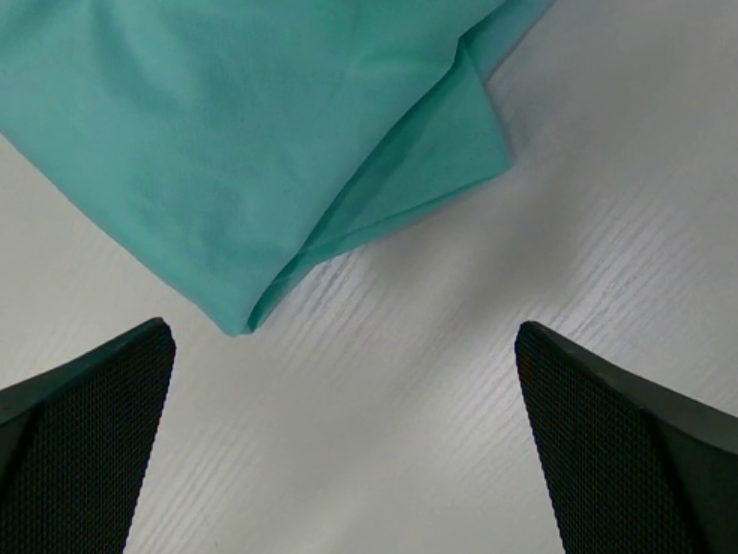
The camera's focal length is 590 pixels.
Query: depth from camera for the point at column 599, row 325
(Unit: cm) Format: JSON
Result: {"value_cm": 22.1}
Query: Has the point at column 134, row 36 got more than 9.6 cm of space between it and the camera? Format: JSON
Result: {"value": true}
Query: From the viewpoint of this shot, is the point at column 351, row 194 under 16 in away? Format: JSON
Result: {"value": true}
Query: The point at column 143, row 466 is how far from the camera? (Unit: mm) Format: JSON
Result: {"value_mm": 128}
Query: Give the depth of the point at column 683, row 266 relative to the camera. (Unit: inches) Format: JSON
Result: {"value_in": 8.2}
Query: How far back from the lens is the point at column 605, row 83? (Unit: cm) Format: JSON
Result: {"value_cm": 20.0}
